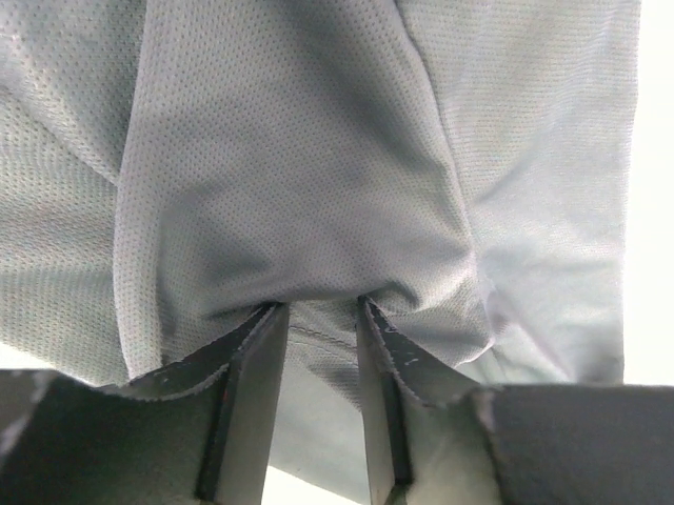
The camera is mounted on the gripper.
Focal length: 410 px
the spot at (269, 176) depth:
12.6 cm
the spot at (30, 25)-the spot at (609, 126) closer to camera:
the spot at (30, 25)
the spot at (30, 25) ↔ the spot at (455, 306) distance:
16.8 cm
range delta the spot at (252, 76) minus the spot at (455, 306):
-7.5 cm
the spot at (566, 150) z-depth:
16.8 cm
